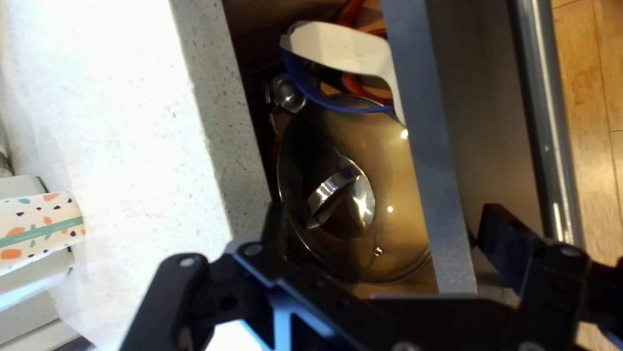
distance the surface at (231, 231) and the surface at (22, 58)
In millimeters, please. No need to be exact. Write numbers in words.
Three hundred eighty-four millimetres.
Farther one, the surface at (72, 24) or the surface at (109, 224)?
The surface at (109, 224).
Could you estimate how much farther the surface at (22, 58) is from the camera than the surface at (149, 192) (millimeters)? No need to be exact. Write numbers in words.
One hundred forty millimetres.
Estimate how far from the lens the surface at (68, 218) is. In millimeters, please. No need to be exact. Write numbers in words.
Three hundred eighty-eight millimetres.
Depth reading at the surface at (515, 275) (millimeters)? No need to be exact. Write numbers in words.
One hundred thirty-two millimetres.
